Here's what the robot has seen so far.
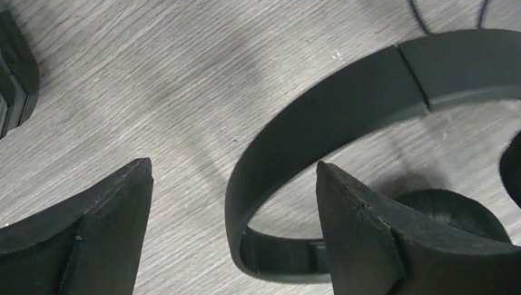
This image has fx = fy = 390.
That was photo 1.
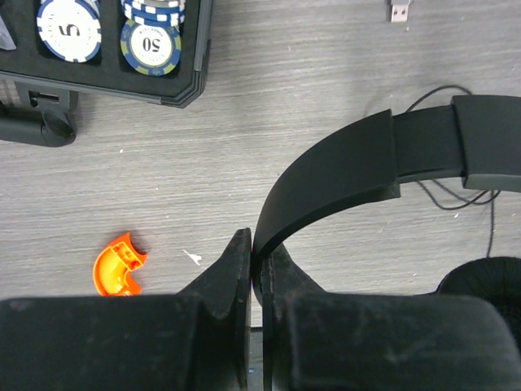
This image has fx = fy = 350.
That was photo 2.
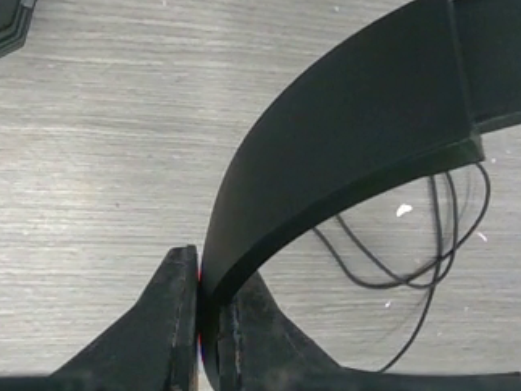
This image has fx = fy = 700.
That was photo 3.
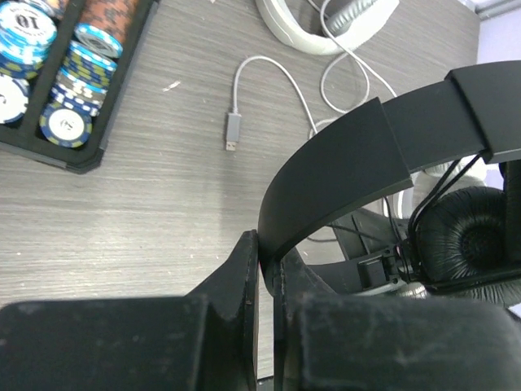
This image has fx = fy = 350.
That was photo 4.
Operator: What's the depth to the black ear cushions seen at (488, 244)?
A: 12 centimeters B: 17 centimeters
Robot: B
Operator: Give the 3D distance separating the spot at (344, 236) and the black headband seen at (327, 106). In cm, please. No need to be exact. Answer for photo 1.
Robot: 4 centimeters
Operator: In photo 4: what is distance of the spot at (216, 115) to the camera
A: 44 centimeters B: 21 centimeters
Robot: A
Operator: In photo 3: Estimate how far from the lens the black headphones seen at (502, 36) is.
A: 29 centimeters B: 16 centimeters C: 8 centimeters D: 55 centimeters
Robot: C
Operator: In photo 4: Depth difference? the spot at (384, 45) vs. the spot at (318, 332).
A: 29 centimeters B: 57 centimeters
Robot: B
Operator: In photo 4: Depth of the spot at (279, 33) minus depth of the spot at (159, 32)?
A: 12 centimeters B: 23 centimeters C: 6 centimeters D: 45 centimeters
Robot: C
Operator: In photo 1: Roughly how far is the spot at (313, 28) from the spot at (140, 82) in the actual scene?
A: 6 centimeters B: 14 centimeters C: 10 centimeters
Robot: C
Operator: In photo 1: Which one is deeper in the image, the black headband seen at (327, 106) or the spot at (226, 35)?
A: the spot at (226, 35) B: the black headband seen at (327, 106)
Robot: A
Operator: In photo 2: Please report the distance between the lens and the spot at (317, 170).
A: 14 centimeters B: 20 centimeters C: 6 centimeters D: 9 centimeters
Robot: D
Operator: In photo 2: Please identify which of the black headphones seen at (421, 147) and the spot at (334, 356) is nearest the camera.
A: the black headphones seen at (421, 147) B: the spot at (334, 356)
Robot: B
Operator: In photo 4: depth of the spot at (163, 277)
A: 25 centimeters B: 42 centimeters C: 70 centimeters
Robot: B
